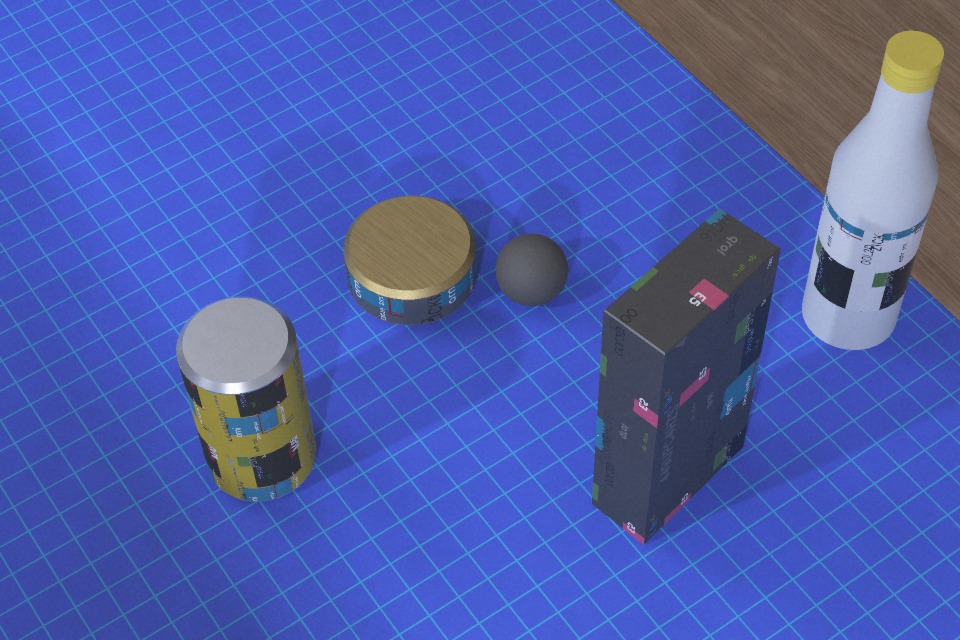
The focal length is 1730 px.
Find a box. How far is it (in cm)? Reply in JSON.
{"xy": [680, 372], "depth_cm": 88.0}
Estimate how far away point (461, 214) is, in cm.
111.2
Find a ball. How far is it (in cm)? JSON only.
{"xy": [531, 270], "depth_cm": 107.3}
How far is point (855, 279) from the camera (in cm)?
102.7
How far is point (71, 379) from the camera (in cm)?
108.1
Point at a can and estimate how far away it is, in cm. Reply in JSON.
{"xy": [411, 260], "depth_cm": 108.8}
